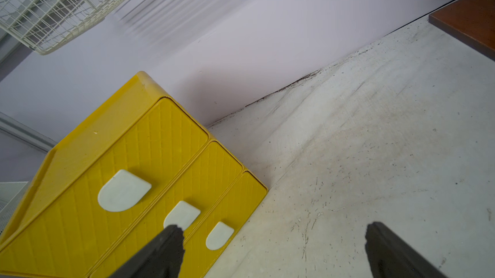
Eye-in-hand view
Could you estimate how far the drawer @ 75,229 is from the fingertips of the gripper? [mm]
About 197mm from the drawer @ 75,229.
